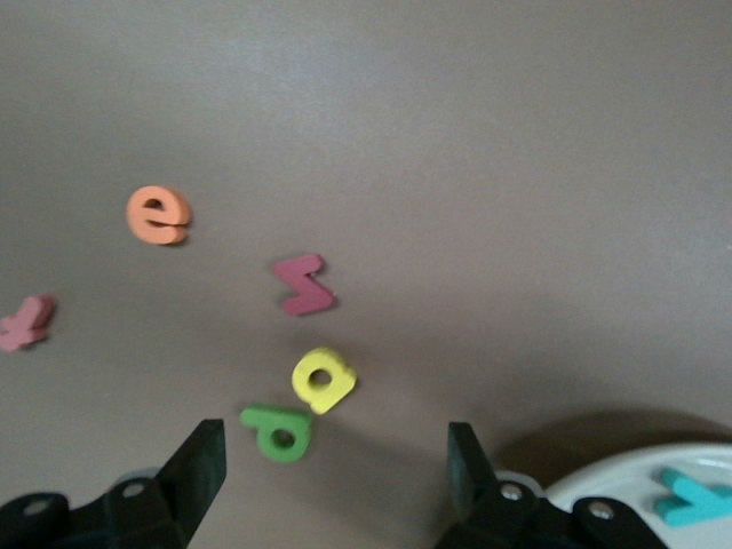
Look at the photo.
1. Left or right: which way must the jaws travel to line up with the beige plate at (618, 482)?
A: right
B: left
A: right
2. Determine if the end effector, advanced 0.06 m along its pointing direction, would still be short of the dark red letter at (303, 285).
A: Yes
B: No
B: No
3. Question for the scene: gripper goes 0.05 m ahead in its facing direction — is the beige plate at (618, 482) still beyond it?
A: Yes
B: No
B: No
4. For the beige plate at (618, 482), give the up-or-down offset from the gripper's boresight in the wrist image.
A: 0.035 m down
B: 0.035 m up
A: 0.035 m down
5. Lateral offset, tool tip to the dark red letter at (303, 285)?
0.018 m left
6. Should the arm shift up or down, in the image from its camera, to be aimed at the dark red letter at (303, 285)?
A: up
B: down
A: up
